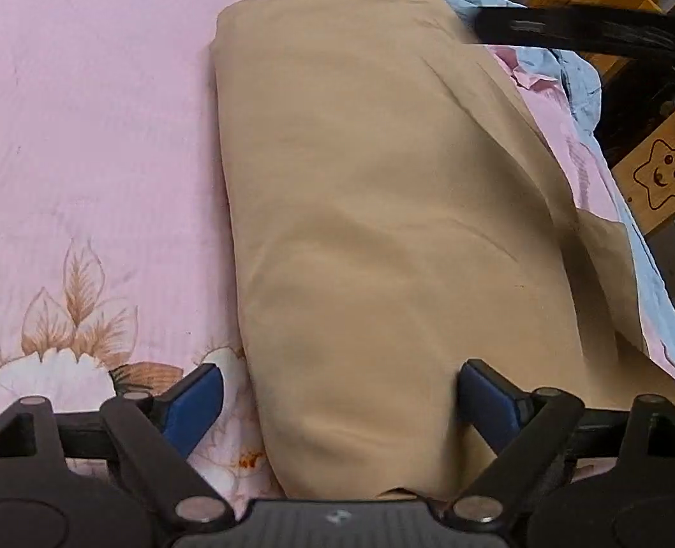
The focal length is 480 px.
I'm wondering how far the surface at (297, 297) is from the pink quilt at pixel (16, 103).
~182 mm.
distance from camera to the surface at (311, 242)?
~159 mm.
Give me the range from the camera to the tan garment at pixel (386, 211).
~167 mm.
